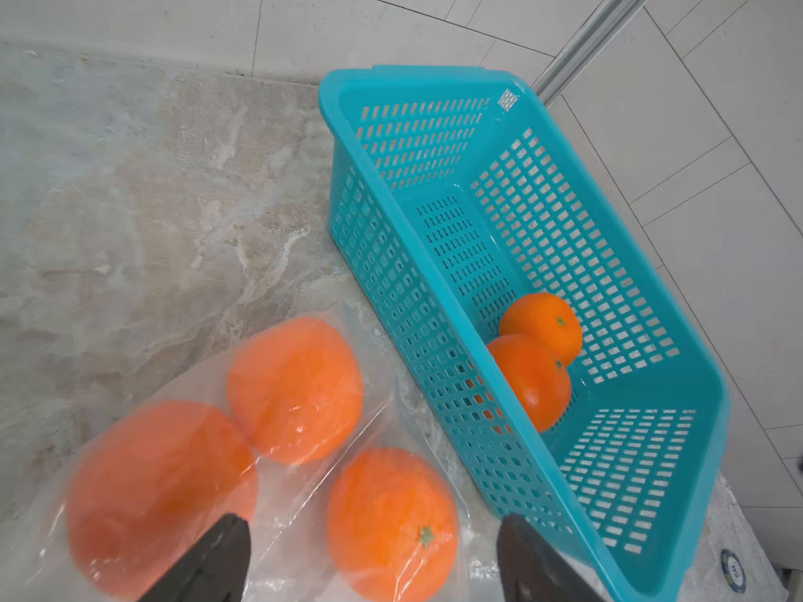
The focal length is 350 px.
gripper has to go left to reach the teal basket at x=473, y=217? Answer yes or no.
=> No.
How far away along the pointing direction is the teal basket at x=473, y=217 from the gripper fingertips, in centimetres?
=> 35.6
